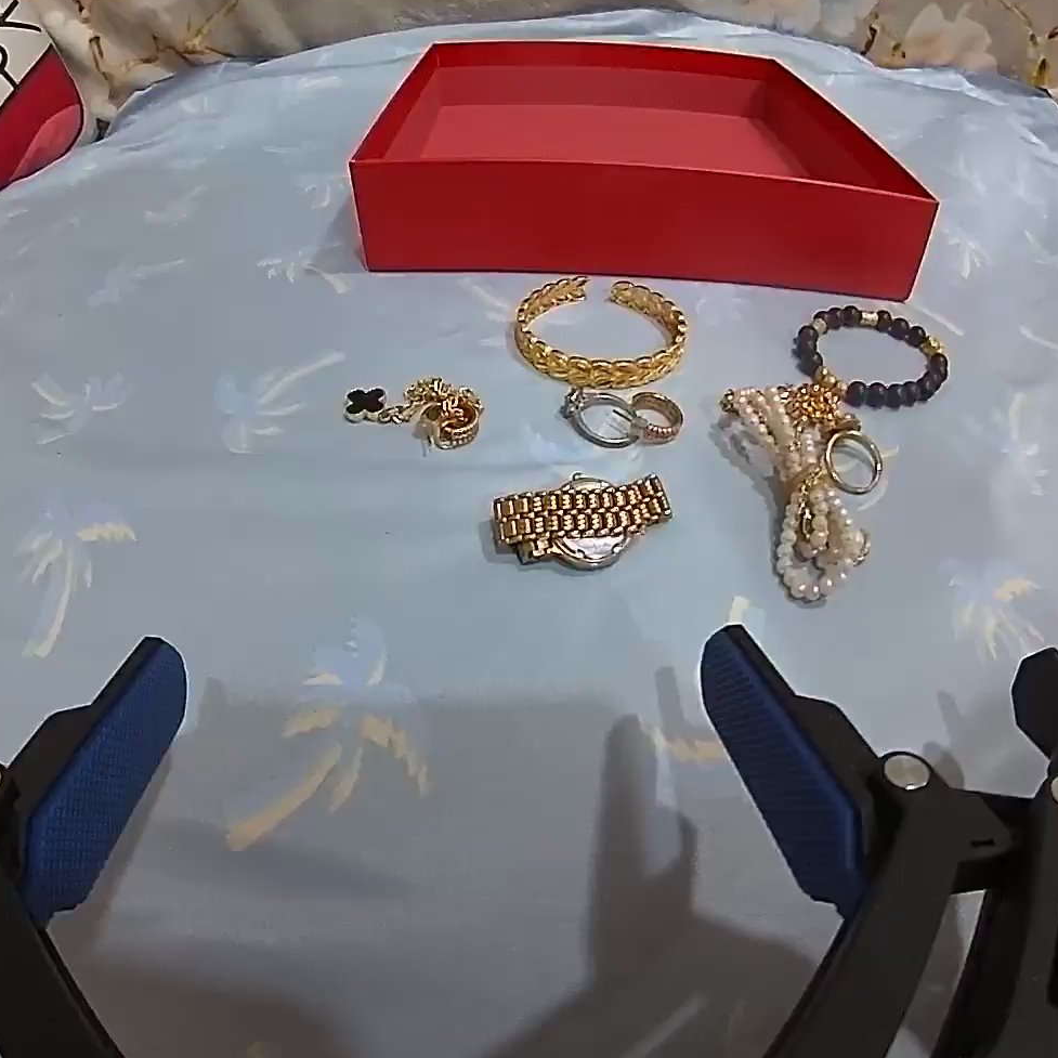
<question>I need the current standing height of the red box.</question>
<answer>0.051 meters.</answer>
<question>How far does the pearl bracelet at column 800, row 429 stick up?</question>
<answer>0.016 meters.</answer>
